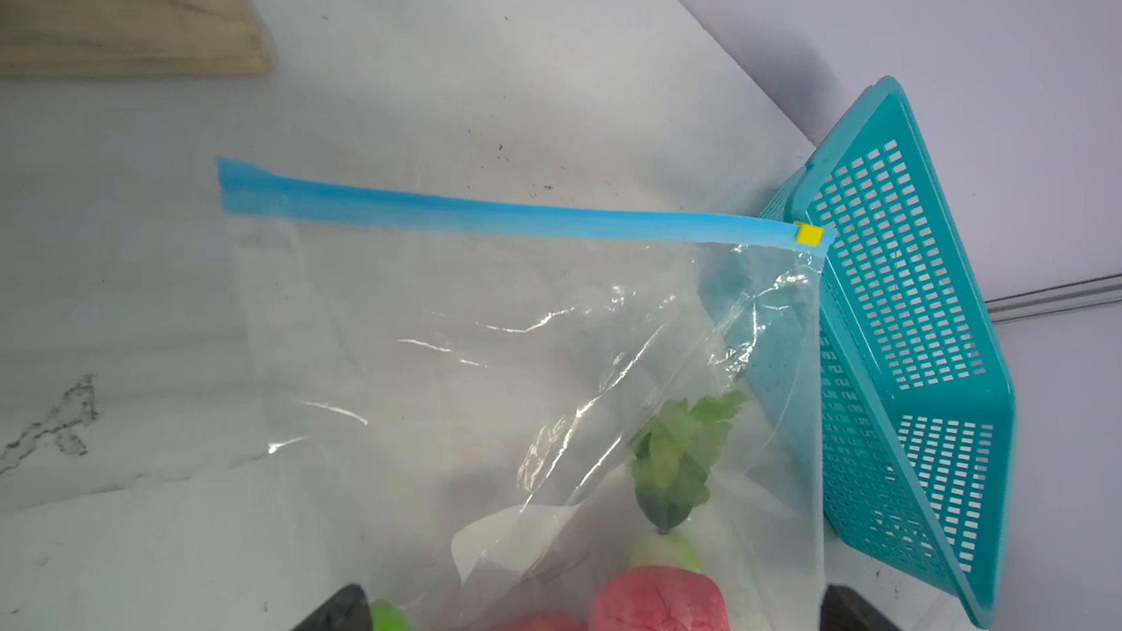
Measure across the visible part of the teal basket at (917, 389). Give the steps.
Actual size ≈ 34.1 cm
Edges: (847, 111), (948, 592)
Size in the image = √((948 - 847)² + (592 - 111)²) = 491 px
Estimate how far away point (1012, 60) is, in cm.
41.1
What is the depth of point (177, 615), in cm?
16.0
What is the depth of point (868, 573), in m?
0.45
